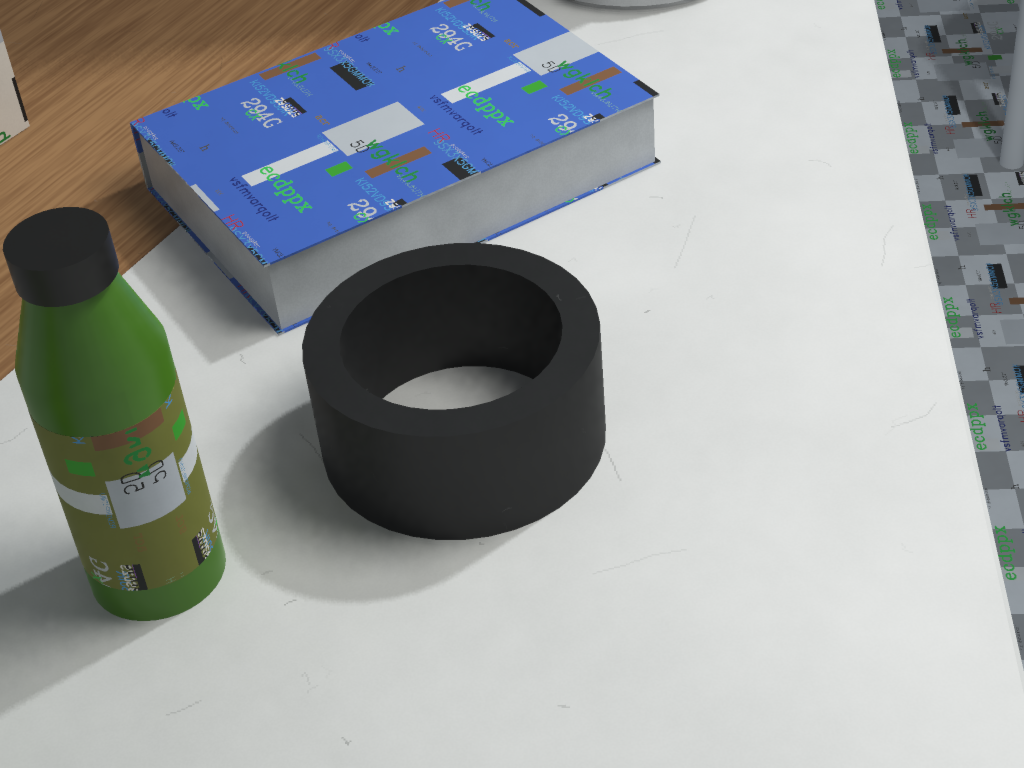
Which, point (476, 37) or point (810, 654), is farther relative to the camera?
point (476, 37)

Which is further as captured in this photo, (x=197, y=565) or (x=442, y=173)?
(x=442, y=173)

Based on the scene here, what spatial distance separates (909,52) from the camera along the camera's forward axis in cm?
234.2

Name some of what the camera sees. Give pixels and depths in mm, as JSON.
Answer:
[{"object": "book", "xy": [393, 147], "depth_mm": 706}]

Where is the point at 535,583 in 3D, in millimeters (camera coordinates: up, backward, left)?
(-65, -572, -8)

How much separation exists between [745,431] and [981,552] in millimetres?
94

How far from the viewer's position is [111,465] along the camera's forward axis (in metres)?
0.526

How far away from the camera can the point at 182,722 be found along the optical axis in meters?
0.541

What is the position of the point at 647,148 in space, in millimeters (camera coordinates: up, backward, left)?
(99, -737, -57)

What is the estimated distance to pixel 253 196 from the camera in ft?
2.258

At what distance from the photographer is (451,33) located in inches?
30.31

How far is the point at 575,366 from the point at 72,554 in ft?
0.602

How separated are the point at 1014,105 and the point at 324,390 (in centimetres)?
166.4

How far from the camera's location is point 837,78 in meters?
0.783

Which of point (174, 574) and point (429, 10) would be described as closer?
point (174, 574)

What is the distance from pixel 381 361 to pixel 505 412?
0.285 feet

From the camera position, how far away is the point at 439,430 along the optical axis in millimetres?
560

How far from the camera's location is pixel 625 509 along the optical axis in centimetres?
59.4
